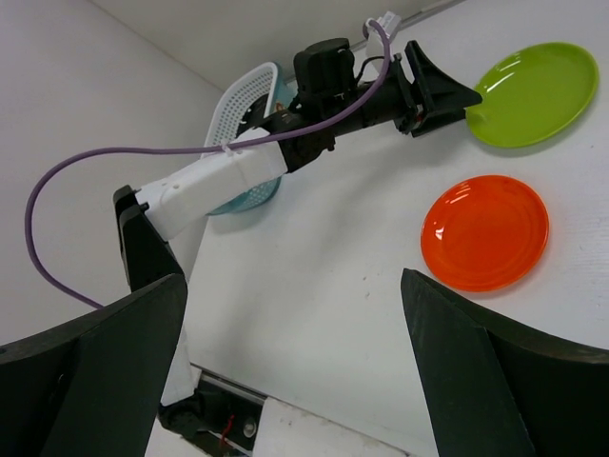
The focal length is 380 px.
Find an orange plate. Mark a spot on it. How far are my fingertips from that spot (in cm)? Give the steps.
Where the fingertips would meet: at (293, 279), depth: about 14.9 cm
Orange plate: at (487, 228), depth: about 45.4 cm
Ahead = object depth - fingertip depth = 45.4 - 14.9 = 30.5 cm
Right of the fingertips: about 22.5 cm
Down from the fingertips: about -2.3 cm
Total distance = sqrt(ahead^2 + right^2 + down^2) = sqrt(30.5^2 + 22.5^2 + (-2.3)^2) = 38.0 cm
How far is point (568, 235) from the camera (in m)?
0.40
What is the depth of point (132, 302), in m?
0.11
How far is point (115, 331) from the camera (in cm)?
9.6
